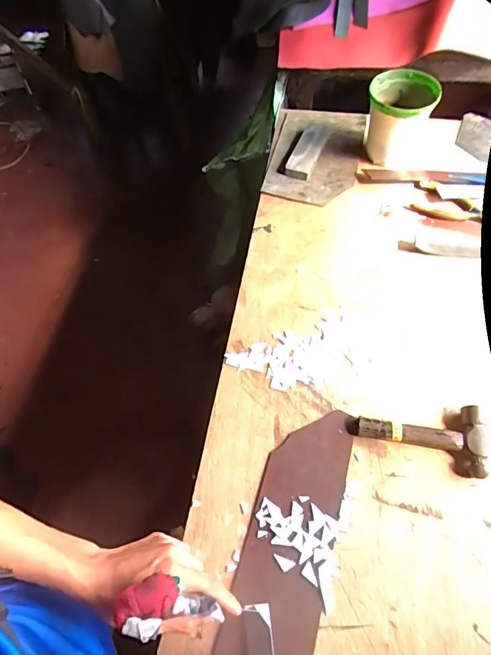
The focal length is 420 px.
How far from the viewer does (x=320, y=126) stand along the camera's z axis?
84.7 cm

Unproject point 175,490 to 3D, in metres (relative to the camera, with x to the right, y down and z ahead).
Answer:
(-0.231, 0.534, 1.367)

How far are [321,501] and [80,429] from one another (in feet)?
3.670

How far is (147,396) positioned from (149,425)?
99mm

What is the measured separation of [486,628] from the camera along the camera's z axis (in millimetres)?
435

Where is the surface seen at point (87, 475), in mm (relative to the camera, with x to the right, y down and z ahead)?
(-514, 483, 1358)

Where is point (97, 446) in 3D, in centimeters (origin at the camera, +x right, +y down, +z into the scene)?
(-49.5, 39.8, 139.7)

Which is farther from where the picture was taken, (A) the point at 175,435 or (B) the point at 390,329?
(A) the point at 175,435

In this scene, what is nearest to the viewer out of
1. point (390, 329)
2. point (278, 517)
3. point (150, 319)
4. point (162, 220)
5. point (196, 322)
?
point (278, 517)

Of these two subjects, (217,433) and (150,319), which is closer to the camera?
(217,433)

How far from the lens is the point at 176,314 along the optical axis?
4.991 feet

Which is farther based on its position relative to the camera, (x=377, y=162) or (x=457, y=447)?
(x=377, y=162)

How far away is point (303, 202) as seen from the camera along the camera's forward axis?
0.768m

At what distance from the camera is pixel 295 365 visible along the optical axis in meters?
0.606

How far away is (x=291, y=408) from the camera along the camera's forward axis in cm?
57.6

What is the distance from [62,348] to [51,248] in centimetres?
57.3

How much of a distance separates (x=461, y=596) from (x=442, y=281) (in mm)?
430

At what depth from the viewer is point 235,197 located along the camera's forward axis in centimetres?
107.9

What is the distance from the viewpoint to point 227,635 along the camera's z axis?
445 millimetres

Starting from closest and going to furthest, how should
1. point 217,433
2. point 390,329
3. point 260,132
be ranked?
point 217,433 < point 390,329 < point 260,132

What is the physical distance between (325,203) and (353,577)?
587mm

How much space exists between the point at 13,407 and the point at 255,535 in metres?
1.223

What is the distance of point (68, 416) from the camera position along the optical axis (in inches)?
55.57
